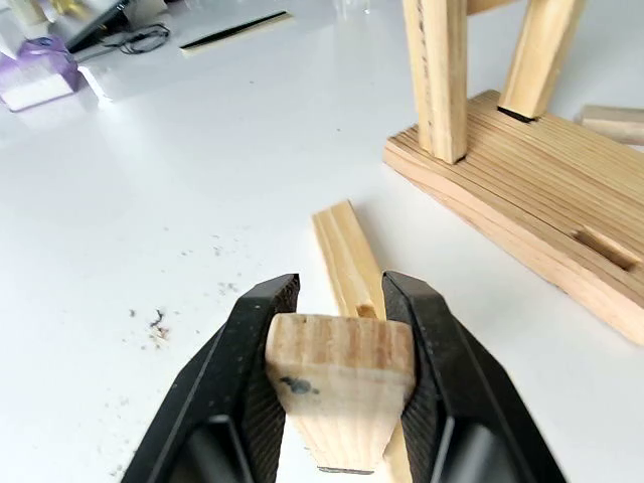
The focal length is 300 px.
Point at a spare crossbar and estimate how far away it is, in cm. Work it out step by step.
Position in the image: (339, 377)
Edge pixels: (277, 395), (412, 390)
Size in the image = sqrt((412 - 277)^2 + (395 - 390)^2) = 135 px
Real size: about 3.1 cm
Depth = focal length * real size / size in the image = 300 * 3.1 / 135 = 6.9 cm
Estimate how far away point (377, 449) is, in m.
0.094
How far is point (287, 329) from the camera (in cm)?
6.7
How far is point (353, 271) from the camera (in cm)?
19.7
